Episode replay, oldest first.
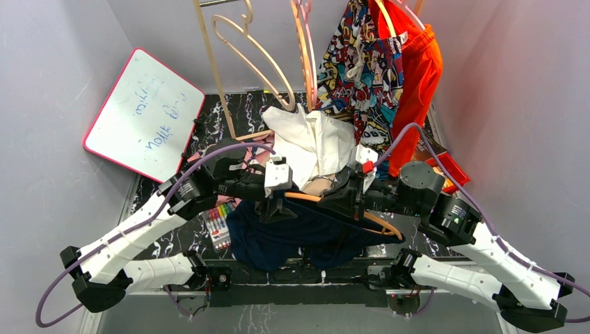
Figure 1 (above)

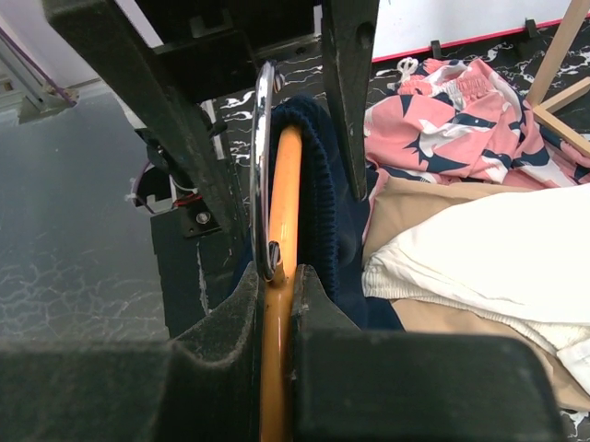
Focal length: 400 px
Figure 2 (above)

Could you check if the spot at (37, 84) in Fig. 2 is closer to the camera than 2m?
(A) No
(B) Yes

(B) Yes

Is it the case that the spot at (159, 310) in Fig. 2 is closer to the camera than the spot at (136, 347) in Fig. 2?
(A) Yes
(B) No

(B) No

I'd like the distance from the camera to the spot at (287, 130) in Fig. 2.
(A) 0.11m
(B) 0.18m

(B) 0.18m

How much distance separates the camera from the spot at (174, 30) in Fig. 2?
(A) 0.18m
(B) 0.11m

(A) 0.18m

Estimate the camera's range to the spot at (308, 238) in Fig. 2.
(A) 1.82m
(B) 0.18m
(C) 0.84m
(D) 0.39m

(B) 0.18m

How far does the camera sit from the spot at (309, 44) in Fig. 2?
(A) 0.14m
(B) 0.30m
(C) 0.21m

(C) 0.21m

